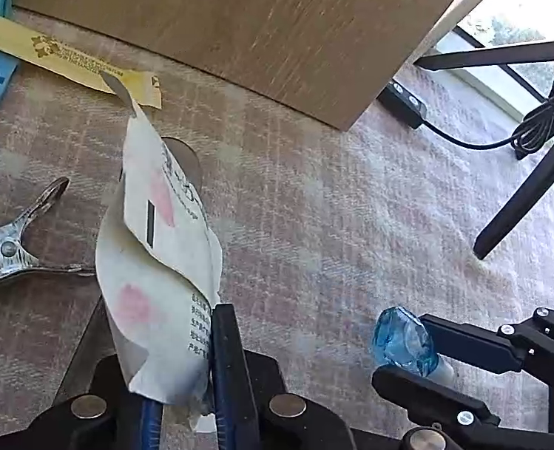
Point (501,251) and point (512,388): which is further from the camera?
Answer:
point (501,251)
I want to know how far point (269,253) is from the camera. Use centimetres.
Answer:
21.0 cm
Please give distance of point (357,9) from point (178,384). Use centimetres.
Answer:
18.8 cm
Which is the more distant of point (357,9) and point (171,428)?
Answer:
point (357,9)
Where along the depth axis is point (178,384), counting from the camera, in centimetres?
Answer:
9.1 cm
